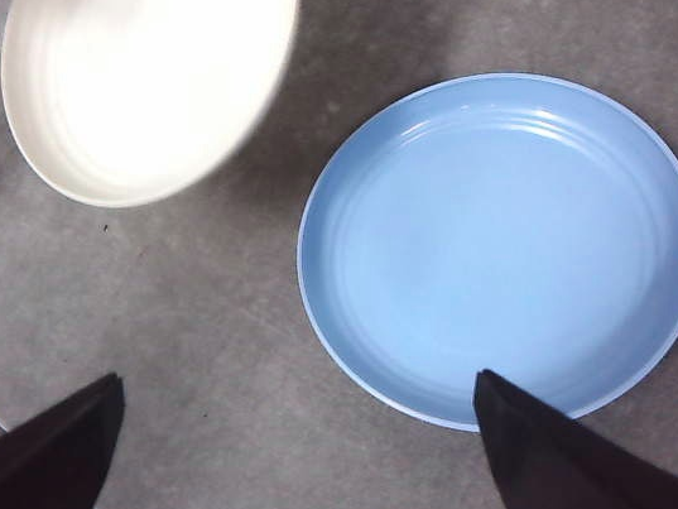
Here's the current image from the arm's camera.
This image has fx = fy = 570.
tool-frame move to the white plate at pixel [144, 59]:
Left 86 mm / up 58 mm / forward 231 mm.
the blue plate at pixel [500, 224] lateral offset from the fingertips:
Right 112 mm.
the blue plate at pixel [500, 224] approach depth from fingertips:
198 mm.
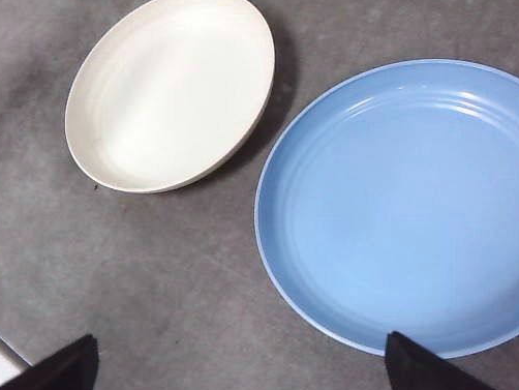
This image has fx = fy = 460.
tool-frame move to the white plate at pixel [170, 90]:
Left 66 mm / up 42 mm / forward 341 mm.
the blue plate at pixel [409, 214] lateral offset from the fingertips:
Right 111 mm.
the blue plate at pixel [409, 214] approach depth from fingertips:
190 mm.
